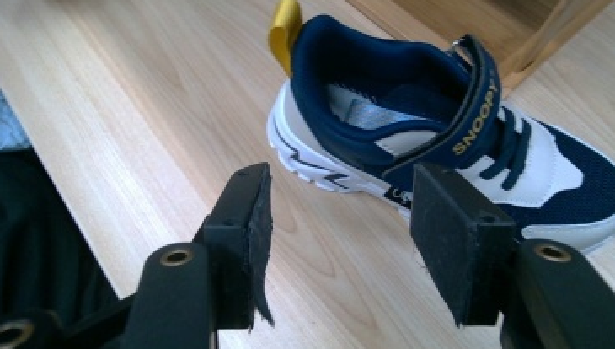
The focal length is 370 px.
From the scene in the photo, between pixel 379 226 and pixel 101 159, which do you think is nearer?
pixel 379 226

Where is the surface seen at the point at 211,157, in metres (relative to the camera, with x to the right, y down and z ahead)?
(-0.072, -0.013, 0.274)

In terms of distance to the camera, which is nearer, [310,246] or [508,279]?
[508,279]

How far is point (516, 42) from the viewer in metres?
0.28

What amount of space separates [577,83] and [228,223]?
301mm

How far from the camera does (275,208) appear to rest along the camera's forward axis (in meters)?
0.26

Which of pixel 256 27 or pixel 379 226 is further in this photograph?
pixel 256 27

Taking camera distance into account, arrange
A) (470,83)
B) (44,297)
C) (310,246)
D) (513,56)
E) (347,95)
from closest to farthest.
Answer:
(470,83), (347,95), (310,246), (513,56), (44,297)

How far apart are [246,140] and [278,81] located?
0.06 metres

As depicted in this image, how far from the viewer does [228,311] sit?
7.6 centimetres

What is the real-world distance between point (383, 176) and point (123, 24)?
28.9 cm

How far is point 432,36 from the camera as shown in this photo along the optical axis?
0.934 feet

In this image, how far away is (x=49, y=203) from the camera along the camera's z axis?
0.32 meters

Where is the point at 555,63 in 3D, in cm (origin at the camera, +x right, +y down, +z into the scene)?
(19.0, -8.5, 27.4)

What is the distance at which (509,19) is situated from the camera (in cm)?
28.5

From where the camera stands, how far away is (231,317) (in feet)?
0.25

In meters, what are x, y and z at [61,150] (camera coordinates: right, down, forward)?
(-0.195, -0.019, 0.290)

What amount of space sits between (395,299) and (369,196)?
68 mm

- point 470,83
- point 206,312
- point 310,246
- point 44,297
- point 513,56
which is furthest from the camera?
point 44,297

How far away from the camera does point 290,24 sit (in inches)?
6.75

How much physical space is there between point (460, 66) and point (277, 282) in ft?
0.55

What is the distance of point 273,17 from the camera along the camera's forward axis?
170 mm

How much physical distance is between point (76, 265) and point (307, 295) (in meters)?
0.21
